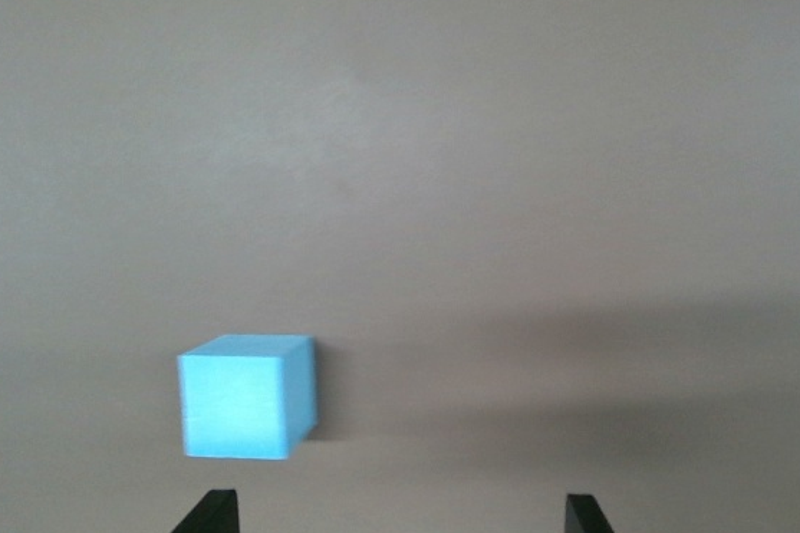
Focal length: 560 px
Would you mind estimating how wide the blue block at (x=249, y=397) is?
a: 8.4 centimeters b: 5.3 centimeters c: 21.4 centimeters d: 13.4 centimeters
a
